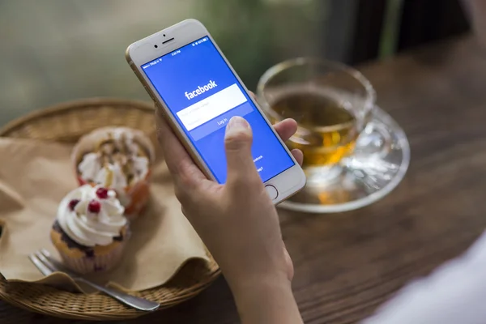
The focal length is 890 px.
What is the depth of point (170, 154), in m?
0.60
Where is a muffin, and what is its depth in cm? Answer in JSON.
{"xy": [117, 164], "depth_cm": 70.6}
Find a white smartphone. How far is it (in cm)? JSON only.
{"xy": [210, 104], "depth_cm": 63.0}
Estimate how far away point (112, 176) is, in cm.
69.6
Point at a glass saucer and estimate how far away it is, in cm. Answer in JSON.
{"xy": [358, 172], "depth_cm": 75.8}
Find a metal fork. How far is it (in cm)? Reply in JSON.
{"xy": [119, 296], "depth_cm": 62.9}
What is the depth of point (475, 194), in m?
0.74
